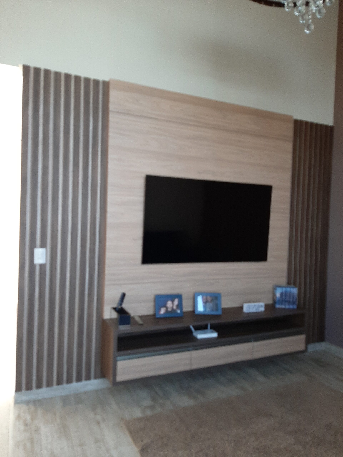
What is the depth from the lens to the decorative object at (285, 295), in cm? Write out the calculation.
Edge pixels: (273, 296), (297, 296)
Actual size across the view ≈ 23.6 cm
Size in the image = 297 − 273 = 24 px
Focal length ≈ 340 px
Distance = focal length × actual size / size in the image = 340 × 23.6 / 24 = 334.3 cm
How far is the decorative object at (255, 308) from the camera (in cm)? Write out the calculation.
Edge pixels: (242, 308), (264, 307)
Actual size across the view ≈ 19.9 cm
Size in the image = √((264 − 242)² + (308 − 307)²) = 22 px
Distance = focal length × actual size / size in the image = 340 × 19.9 / 22 = 307.5 cm
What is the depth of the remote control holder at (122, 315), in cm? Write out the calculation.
Edge pixels: (120, 307), (127, 325)
Actual size across the view ≈ 14.9 cm
Size in the image = √((127 − 120)² + (325 − 307)²) = 19 px
Distance = focal length × actual size / size in the image = 340 × 14.9 / 19 = 266.6 cm
